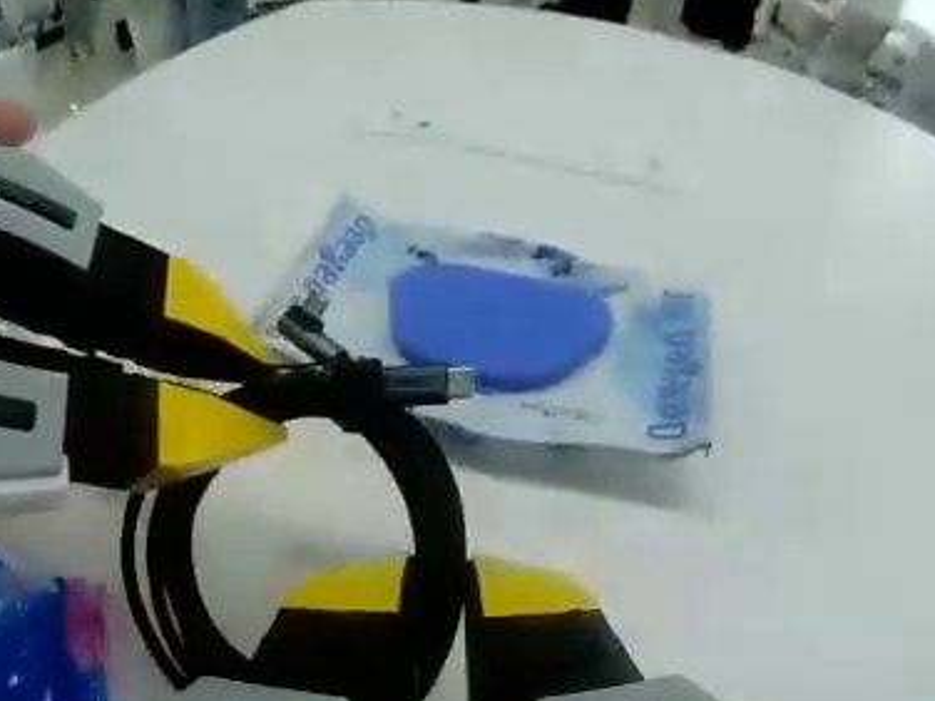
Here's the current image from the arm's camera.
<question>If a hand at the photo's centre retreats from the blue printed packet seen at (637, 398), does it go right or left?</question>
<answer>Left</answer>
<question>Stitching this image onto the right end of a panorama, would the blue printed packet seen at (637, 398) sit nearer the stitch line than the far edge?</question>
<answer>No</answer>
